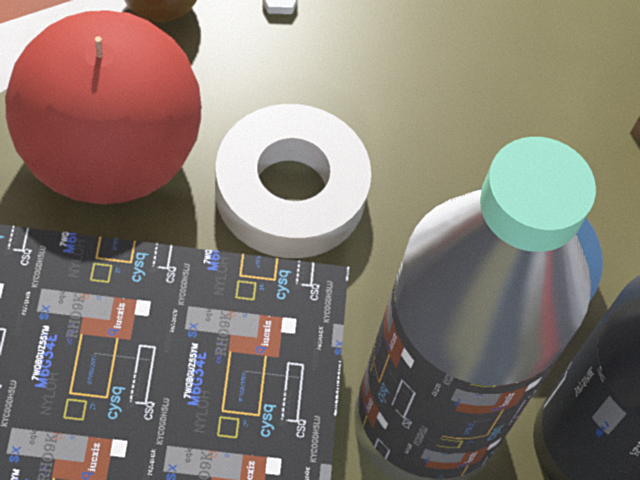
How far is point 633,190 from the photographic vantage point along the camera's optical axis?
58.4cm

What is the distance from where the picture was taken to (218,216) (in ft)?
1.827

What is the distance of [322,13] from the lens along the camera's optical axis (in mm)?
614

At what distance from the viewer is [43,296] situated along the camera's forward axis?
0.496 meters

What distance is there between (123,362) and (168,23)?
18.9 centimetres

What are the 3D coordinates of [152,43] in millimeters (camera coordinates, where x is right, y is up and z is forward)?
(-67, 79, 512)

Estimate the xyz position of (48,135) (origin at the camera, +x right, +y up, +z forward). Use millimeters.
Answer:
(-106, 41, 500)

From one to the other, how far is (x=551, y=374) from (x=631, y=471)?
7.4 centimetres

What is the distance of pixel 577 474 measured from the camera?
49.3 cm

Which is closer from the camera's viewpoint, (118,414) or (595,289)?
(118,414)

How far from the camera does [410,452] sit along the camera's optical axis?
1.565 ft

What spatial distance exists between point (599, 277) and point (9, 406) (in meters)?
0.246

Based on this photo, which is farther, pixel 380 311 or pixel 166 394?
pixel 380 311

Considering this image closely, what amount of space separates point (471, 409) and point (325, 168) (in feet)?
0.550

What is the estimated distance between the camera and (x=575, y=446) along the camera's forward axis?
1.575 feet

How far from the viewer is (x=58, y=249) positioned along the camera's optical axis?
1.661ft

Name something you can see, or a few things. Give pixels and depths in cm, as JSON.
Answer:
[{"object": "bottle", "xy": [478, 315], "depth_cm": 38.2}]

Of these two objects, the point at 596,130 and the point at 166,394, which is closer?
the point at 166,394
